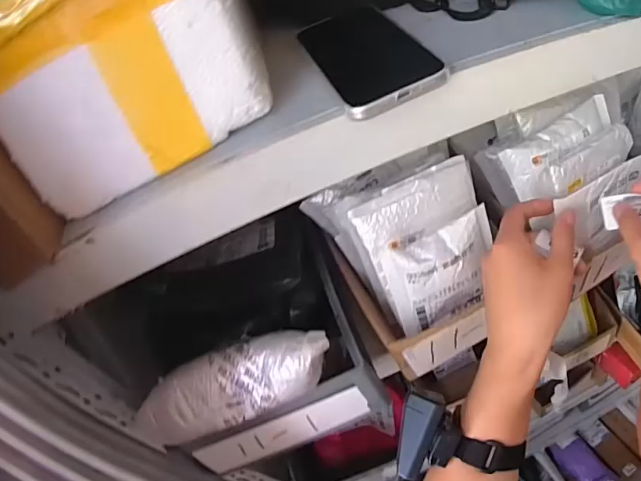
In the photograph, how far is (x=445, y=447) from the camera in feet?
1.084

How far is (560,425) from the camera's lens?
3.732ft

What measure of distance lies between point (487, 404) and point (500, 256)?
116mm

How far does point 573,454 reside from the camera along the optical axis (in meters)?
1.123

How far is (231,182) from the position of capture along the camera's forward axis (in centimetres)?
31.8

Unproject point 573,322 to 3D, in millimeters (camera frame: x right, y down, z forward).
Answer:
(372, 131, 644)

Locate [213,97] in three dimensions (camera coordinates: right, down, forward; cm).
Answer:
(-7.3, -8.8, 29.8)

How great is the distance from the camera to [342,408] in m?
0.435

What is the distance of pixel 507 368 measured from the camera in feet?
1.073

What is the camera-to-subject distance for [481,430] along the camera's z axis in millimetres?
329

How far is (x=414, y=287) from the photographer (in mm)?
408

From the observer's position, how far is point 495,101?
1.009 ft

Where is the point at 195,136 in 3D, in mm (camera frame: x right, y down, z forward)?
(-87, -65, 311)
